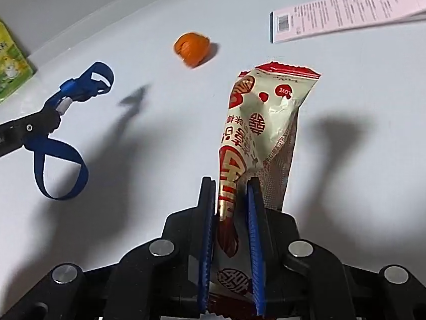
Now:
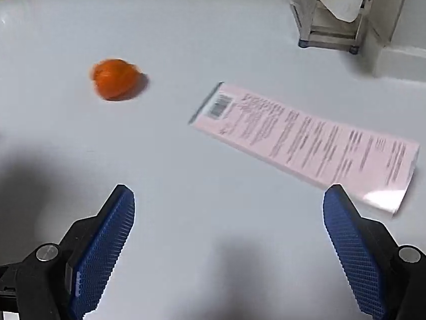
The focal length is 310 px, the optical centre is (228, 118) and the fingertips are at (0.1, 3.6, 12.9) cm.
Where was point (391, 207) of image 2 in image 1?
out of view
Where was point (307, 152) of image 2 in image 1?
[359, 12]
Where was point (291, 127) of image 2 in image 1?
[338, 7]
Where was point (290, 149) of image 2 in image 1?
[348, 16]
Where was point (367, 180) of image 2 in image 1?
[405, 3]
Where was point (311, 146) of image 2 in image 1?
[358, 8]
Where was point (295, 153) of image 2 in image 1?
[352, 17]
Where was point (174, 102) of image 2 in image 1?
[248, 41]
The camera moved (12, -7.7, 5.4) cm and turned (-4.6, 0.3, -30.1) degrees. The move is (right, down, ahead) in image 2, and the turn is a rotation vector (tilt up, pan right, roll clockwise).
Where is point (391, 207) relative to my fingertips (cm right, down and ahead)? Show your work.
Match in image 1: out of view, so can't triangulate
Depth: about 19.0 cm
Right of the camera: about 11.4 cm
Down from the camera: about 6.2 cm
Offset = (right, down, depth) - fingertips = (11.4, 6.2, 19.0) - (0.1, 3.6, 12.9) = (11.3, 2.6, 6.1) cm
Between the fingers? no
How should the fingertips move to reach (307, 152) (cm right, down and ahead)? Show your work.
Match in image 1: (359, 12)
Lens distortion: too large to triangulate
Depth: about 23.4 cm
Right of the camera: about 6.1 cm
Down from the camera: about 2.7 cm
Offset = (right, down, depth) - fingertips = (6.1, 2.7, 23.4) - (0.1, 3.6, 12.9) = (6.0, -0.9, 10.5) cm
Between the fingers? no
